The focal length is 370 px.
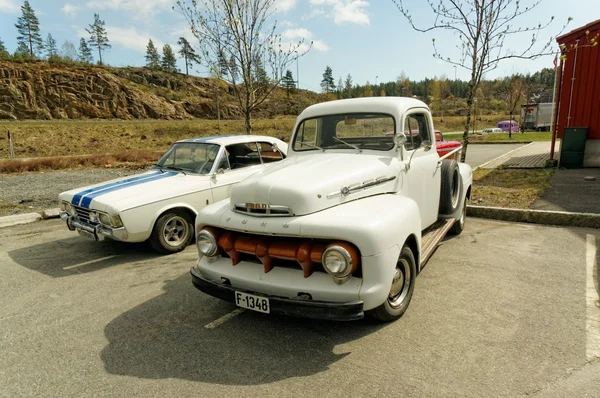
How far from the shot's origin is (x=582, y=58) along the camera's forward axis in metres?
11.0

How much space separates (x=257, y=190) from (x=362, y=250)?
3.57 ft

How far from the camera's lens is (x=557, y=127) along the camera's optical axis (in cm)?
1224

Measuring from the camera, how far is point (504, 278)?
14.2 feet

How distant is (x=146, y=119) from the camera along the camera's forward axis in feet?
190

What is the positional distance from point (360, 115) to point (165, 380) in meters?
3.45

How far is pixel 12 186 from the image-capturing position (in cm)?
1120

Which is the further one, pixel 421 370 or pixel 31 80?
pixel 31 80

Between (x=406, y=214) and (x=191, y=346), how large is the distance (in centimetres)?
221

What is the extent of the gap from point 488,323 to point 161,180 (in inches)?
190

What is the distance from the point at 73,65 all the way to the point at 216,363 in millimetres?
69487

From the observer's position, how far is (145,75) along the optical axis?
75250mm

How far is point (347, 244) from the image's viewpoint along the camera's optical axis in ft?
9.54

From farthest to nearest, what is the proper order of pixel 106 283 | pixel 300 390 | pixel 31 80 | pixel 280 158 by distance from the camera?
pixel 31 80, pixel 280 158, pixel 106 283, pixel 300 390

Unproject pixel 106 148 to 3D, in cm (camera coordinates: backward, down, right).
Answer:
(-3441, -467, -1790)

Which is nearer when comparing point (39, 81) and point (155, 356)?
point (155, 356)

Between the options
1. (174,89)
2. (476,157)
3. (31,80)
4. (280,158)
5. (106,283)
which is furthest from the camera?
(174,89)

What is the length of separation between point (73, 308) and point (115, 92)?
61298 millimetres

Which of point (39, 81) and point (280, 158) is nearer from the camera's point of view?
point (280, 158)

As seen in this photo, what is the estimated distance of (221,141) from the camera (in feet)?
21.2

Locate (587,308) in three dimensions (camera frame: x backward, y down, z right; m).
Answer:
(-3.59, 1.06, 2.77)

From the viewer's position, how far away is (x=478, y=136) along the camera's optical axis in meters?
34.2

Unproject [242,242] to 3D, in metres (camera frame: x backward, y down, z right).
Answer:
(-3.34, 0.39, -0.52)
